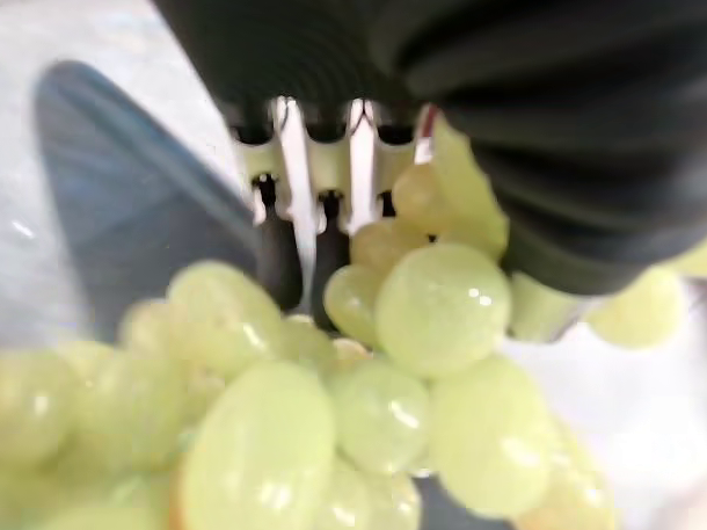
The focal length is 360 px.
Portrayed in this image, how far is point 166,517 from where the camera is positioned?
0.208ft

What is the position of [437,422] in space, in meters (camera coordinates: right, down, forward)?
(0.017, 0.032, 0.073)

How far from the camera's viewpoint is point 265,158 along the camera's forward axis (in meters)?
0.12

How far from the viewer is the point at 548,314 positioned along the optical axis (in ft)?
0.23

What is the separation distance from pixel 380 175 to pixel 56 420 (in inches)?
4.38

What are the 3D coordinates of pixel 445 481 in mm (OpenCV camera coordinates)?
(19, 45, 73)

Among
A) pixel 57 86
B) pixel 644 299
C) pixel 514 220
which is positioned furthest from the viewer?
pixel 57 86

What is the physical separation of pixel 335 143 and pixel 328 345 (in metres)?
0.07

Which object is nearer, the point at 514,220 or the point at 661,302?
the point at 514,220

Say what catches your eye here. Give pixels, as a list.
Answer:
- grapes (366, 383)

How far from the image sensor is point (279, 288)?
13.9cm

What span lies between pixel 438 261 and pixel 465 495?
47 millimetres

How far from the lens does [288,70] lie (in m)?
0.08

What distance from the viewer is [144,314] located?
3.63 inches

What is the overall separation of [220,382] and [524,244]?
6.6 centimetres

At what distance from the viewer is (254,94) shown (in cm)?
8.7

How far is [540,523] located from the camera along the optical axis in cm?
7.9

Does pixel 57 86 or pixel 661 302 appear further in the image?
pixel 57 86
